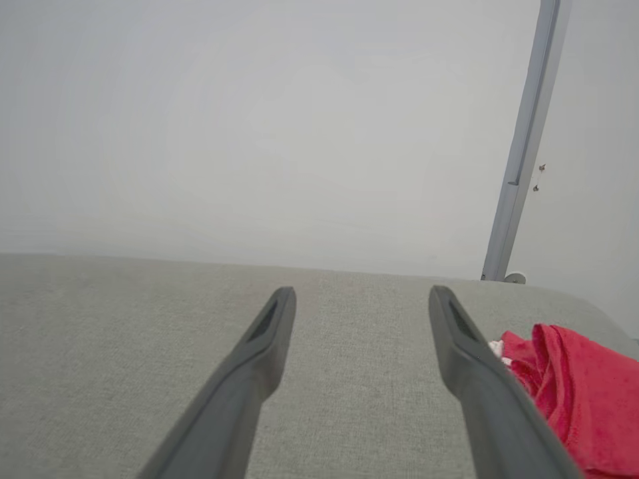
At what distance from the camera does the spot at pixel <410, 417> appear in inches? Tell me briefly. Estimated at 9 inches.
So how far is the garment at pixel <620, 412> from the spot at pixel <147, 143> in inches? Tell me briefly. Close to 28 inches.
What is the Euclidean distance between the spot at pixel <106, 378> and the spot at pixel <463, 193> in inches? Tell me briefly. Just about 21 inches.
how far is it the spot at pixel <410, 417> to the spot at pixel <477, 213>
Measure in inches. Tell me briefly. 17 inches
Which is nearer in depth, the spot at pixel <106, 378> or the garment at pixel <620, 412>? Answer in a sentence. I'd say the garment at pixel <620, 412>.
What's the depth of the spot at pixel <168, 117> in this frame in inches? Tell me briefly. Close to 24 inches.
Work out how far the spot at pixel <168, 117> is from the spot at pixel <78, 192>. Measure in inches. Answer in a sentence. They're about 10 inches apart.
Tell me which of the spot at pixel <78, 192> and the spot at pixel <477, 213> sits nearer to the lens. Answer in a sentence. The spot at pixel <477, 213> is nearer the lens.
